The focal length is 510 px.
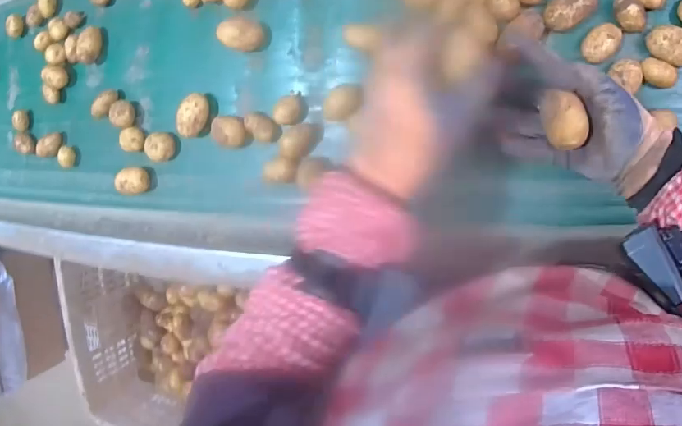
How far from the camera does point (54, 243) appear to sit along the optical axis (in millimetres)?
694

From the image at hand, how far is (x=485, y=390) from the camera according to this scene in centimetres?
22.8

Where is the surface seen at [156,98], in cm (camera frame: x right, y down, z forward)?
(-25.1, -14.5, 63.6)

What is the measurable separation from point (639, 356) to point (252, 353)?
10.13 inches

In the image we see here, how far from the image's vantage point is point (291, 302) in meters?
0.372

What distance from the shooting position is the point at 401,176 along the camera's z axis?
38.7 centimetres

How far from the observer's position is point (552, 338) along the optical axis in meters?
0.249

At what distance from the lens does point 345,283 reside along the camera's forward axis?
0.375m

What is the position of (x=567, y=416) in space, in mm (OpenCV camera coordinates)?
(97, 95, 199)

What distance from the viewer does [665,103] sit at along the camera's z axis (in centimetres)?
44.6

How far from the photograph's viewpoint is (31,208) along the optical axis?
721 mm

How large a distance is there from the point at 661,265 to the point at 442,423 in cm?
22.3

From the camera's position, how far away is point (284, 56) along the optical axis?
0.574 metres

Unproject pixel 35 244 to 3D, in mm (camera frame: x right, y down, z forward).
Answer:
(-484, 63, 692)

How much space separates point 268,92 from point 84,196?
0.344 meters
